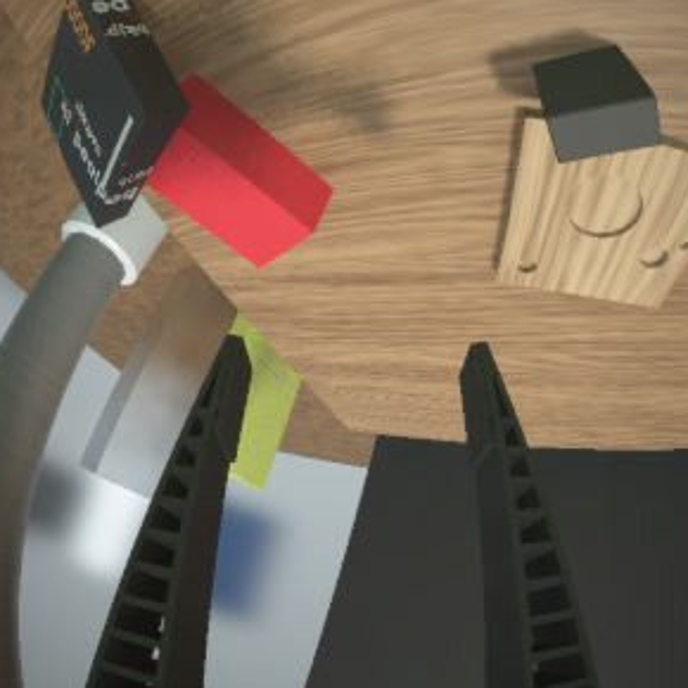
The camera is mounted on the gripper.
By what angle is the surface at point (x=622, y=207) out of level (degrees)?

1

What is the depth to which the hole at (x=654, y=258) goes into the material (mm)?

5

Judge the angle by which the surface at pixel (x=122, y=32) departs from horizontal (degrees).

89

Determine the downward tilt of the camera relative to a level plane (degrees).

28

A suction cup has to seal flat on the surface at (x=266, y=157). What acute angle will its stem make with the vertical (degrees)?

90

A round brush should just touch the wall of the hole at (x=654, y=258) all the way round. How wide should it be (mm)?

17

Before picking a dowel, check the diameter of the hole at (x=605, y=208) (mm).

42

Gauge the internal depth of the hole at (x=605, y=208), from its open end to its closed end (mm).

4

